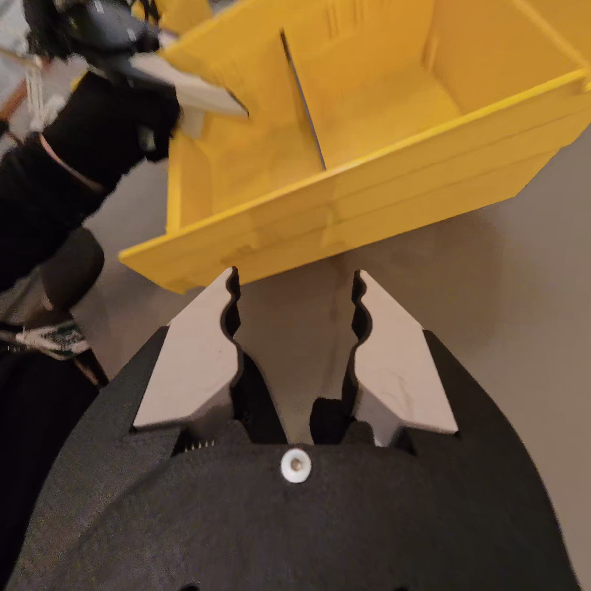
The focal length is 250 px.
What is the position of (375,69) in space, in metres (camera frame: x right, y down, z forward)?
(0.082, -0.230, 0.252)

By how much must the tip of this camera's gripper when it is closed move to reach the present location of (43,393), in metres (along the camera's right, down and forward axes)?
(-0.314, 0.137, 0.156)

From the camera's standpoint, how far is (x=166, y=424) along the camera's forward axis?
0.061 m

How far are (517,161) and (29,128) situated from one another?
5.578 feet

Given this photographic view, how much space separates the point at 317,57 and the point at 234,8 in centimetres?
8.0

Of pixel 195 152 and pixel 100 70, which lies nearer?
pixel 100 70

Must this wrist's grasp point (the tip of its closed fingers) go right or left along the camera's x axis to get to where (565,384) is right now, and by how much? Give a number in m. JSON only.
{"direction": "right", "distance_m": 0.181}

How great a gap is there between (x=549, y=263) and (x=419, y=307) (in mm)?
98

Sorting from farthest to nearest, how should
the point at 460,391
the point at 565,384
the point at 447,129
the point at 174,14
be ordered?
the point at 174,14 > the point at 565,384 > the point at 447,129 > the point at 460,391

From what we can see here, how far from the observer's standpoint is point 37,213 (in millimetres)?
288

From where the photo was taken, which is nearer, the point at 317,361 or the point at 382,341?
the point at 382,341

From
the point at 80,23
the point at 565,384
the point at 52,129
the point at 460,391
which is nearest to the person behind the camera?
the point at 460,391

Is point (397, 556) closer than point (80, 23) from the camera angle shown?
Yes

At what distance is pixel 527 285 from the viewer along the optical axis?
0.193 m

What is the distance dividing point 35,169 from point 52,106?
46.50 inches

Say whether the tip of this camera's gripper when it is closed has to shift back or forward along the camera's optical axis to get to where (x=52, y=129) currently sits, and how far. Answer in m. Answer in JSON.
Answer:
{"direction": "forward", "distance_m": 0.100}

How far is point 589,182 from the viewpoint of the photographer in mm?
199

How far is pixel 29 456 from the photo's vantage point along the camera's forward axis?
267 millimetres

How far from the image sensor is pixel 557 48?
0.129 m

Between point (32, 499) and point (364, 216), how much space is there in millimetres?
419

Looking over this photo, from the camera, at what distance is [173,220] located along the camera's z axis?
0.227 m

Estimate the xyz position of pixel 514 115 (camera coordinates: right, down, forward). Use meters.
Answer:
(0.097, -0.080, 0.109)

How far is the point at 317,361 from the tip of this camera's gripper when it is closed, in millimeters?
117

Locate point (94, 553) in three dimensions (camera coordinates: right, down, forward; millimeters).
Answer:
(-32, 41, 39)

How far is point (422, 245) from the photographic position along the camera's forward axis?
0.773ft

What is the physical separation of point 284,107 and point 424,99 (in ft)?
0.461

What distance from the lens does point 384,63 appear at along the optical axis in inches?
9.80
